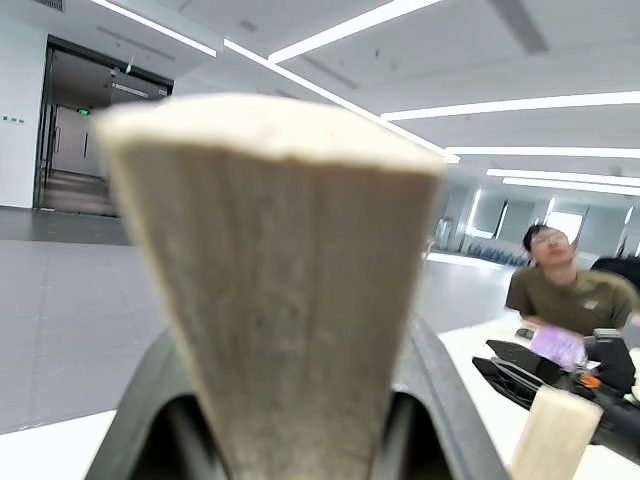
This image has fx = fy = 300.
1. Kindly provide the distance between the surface at (342,329) and the surface at (613,292).
About 162.6 cm apart.
2. Ranking the surface at (327,284) and the surface at (613,292) by distance from the camera, which comes out farther?
The surface at (613,292) is the farther one.
3. From the camera, how far is the surface at (189,227)?
It's roughly 4.4 cm from the lens.
4. Kindly provide the distance between the surface at (189,227) and the surface at (327,284).
About 2.2 cm apart.
5. The surface at (147,152) from the surface at (439,446), distance?
Looks like 6.5 cm.
